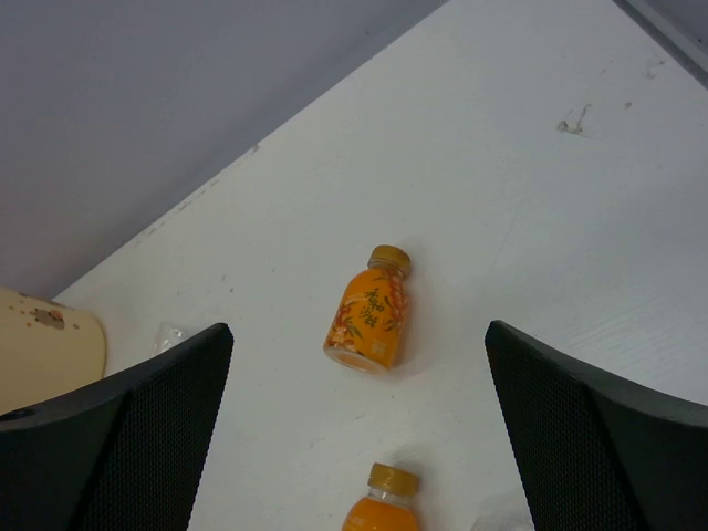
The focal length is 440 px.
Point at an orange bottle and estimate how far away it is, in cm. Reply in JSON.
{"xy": [362, 340], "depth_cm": 37.0}
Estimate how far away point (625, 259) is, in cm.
35.1
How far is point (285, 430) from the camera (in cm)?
46.1
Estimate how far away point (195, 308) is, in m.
0.598
